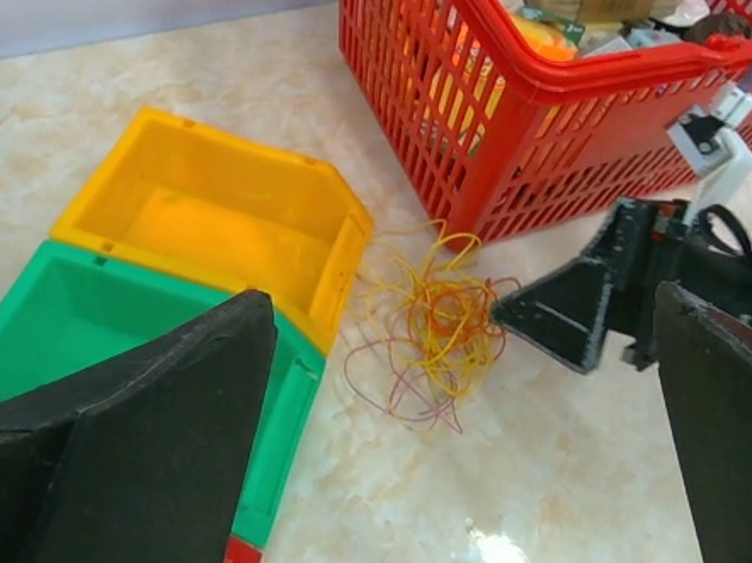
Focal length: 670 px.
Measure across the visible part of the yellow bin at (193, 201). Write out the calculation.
True size ≈ 18.2 cm
Edges: (101, 163), (355, 270)
Apparent size = √((355 - 101)² + (270 - 163)²) = 276 px
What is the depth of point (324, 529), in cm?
41.1
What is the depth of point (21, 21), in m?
0.550
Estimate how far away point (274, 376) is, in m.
0.431
